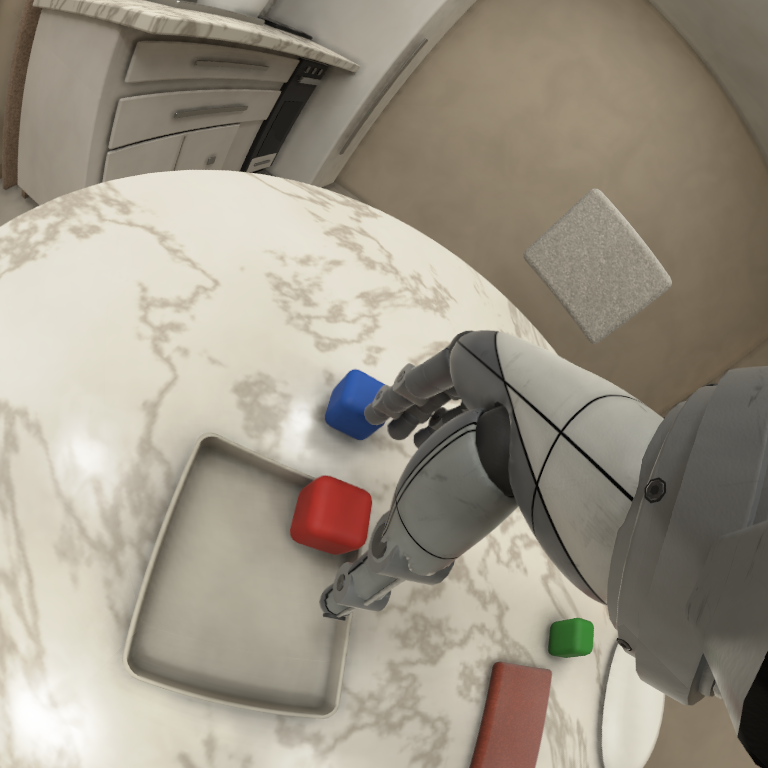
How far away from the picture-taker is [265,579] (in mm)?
182

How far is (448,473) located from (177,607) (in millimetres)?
172

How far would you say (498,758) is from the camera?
16.1 cm

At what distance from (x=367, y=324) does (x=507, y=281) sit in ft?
8.313

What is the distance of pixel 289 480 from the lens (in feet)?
0.733

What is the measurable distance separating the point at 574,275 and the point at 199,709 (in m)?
1.431

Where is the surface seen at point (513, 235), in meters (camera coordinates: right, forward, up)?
(0.951, 2.337, 1.090)

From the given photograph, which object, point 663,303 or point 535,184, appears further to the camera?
point 663,303

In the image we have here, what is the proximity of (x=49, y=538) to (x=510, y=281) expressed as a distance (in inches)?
112.85

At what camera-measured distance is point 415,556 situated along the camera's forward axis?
0.096 metres

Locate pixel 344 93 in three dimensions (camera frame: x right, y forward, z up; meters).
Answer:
(-0.221, 1.518, 1.627)

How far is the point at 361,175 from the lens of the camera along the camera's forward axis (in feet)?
7.641

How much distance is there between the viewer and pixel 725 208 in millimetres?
1547

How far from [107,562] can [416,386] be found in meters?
0.195

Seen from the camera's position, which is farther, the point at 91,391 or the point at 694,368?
the point at 694,368

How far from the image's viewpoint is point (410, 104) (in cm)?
189.3

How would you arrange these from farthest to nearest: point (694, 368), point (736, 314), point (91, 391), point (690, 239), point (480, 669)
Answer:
1. point (694, 368)
2. point (736, 314)
3. point (690, 239)
4. point (480, 669)
5. point (91, 391)

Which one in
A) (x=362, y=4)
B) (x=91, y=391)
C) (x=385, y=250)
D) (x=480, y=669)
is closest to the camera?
(x=91, y=391)

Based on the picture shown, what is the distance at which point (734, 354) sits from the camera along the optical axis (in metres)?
2.201

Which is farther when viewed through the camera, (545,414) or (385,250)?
(385,250)

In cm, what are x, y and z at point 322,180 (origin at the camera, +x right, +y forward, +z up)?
(-41.2, 209.2, 136.4)

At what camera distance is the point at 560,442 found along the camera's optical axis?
6.3cm

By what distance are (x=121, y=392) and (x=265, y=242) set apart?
23.0 cm
